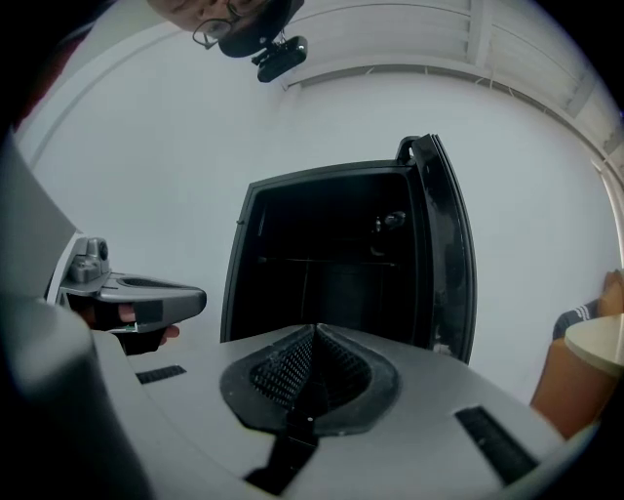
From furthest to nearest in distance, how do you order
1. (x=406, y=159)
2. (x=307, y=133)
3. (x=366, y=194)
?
(x=307, y=133)
(x=366, y=194)
(x=406, y=159)

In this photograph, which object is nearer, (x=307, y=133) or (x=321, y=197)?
(x=321, y=197)

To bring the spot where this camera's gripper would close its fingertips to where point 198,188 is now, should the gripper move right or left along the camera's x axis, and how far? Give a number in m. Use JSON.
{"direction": "left", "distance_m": 0.545}

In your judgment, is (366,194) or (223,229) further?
(223,229)

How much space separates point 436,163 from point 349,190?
0.167m

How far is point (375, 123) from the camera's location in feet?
2.307

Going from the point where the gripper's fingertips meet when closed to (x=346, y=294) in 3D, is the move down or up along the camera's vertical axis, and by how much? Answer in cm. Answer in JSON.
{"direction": "down", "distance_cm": 10.5}

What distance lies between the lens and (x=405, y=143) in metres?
0.193

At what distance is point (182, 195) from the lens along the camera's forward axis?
0.493 m

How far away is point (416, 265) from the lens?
0.593ft

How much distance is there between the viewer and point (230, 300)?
273 millimetres

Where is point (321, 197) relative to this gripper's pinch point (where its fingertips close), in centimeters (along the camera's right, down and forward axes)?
(2.2, -17.3, 21.3)

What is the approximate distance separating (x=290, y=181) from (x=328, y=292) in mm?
404

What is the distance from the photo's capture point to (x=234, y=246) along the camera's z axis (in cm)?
31.0

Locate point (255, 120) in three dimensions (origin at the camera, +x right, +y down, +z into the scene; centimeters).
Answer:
(-43.4, -96.5, 83.2)

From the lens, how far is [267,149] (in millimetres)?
944

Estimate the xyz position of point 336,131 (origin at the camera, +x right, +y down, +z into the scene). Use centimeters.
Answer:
(14.4, -76.9, 78.5)

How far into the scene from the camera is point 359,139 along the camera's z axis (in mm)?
717

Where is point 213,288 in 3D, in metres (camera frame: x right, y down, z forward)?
(-0.525, 0.195, 0.658)

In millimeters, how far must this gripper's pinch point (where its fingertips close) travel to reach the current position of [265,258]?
286

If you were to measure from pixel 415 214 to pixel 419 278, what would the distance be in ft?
0.319

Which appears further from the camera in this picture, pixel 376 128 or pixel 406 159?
pixel 376 128

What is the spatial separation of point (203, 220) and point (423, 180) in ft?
2.695

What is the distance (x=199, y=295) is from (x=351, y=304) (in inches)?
18.54

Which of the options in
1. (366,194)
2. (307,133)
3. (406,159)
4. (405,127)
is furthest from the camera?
(307,133)

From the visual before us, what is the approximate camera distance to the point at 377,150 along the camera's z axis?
661mm

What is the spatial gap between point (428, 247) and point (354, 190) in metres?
0.177
